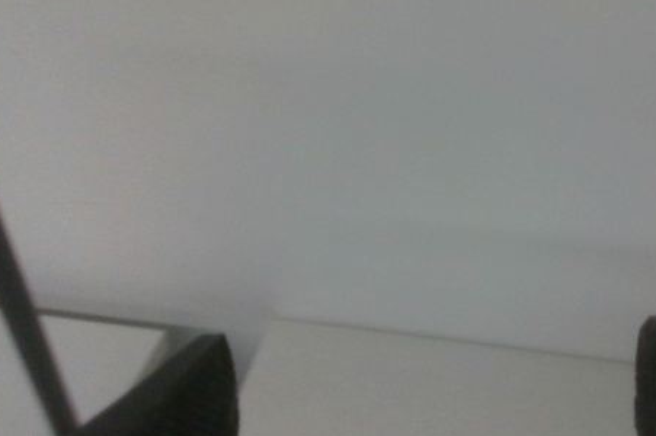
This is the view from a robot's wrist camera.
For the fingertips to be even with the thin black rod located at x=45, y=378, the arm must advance 26.1cm.
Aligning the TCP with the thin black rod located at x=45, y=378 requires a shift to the left.
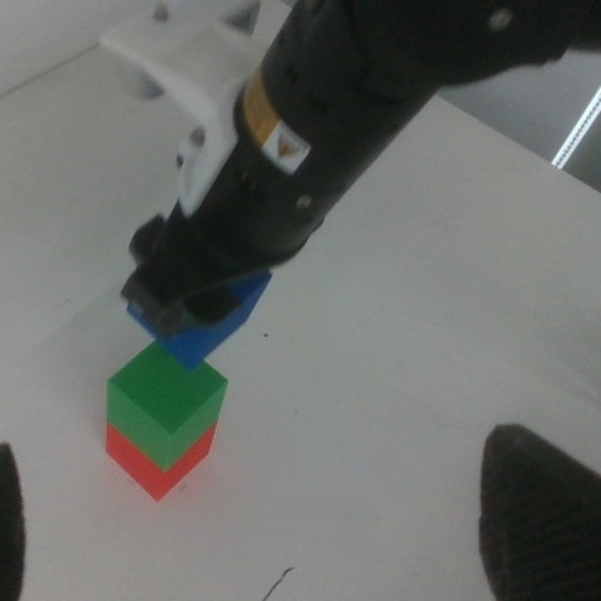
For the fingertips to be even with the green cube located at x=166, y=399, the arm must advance 26.4cm.
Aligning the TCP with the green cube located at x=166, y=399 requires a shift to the left.
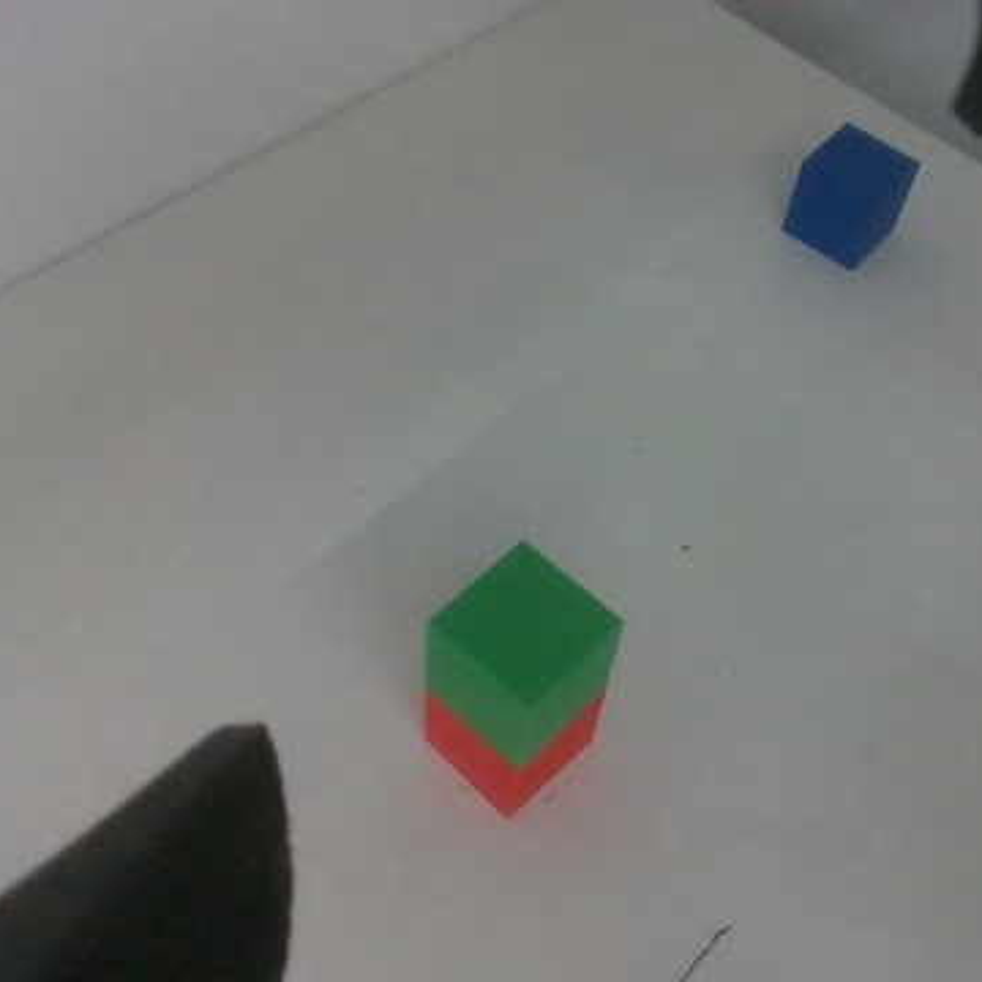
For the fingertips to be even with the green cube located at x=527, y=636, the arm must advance 27.4cm.
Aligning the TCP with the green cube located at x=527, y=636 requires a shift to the left.
